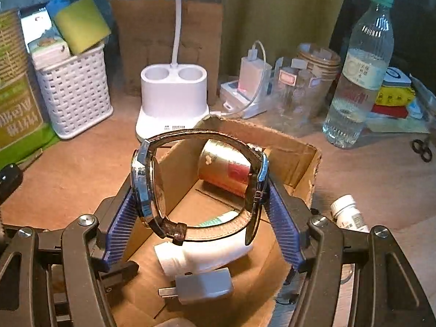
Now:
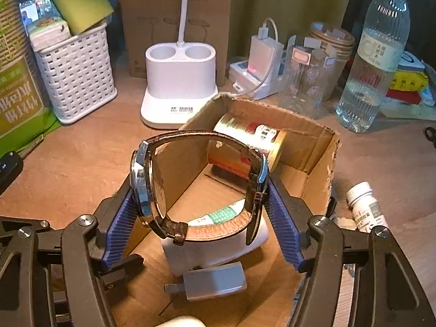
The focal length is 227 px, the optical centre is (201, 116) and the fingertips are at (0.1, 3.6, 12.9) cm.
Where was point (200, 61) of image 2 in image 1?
[192, 82]
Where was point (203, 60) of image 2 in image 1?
[195, 81]
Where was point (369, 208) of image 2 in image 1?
[352, 219]
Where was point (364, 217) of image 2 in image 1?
[347, 227]
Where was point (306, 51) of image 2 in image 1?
[292, 72]
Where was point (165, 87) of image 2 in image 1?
[159, 107]
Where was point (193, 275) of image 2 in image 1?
[185, 280]
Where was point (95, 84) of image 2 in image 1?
[92, 102]
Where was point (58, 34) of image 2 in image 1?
[58, 54]
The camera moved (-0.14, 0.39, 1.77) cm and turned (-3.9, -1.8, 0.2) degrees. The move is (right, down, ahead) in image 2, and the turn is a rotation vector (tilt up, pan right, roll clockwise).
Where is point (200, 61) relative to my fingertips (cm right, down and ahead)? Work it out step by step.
Same point in image 1: (192, 82)
Lens distortion: small
Corrected for the turn = (192, 82) rotated by (3.9, 1.8, -0.2) degrees = (199, 66)
Parallax in y = 66 - 61 = 5 px, too small to triangulate
Estimated depth ≈ 27.1 cm
Right of the camera = (x - centre x) * depth / focal length = (200 - 201) * 27.1 / 227 = -0.1 cm
Down from the camera = (y - centre y) * depth / focal length = (61 - 116) * 27.1 / 227 = -6.6 cm
Offset = (right, down, depth) - fingertips = (-0.1, -6.6, 27.1) - (0.1, 3.6, 12.9) = (-0.2, -10.2, 14.2) cm
Would closing now pinch that exact spot? no
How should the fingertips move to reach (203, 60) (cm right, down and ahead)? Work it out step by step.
Same point in image 1: (195, 81)
Lens distortion: small
Corrected for the turn = (195, 81) rotated by (3.9, 1.8, -0.2) degrees = (202, 65)
Parallax in y = 65 - 60 = 5 px, too small to triangulate
Estimated depth ≈ 27.3 cm
Right of the camera ≈ 0.2 cm
Down from the camera ≈ -6.9 cm
Offset = (right, down, depth) - fingertips = (0.2, -6.9, 27.3) - (0.1, 3.6, 12.9) = (0.1, -10.5, 14.4) cm
Would closing now pinch that exact spot? no
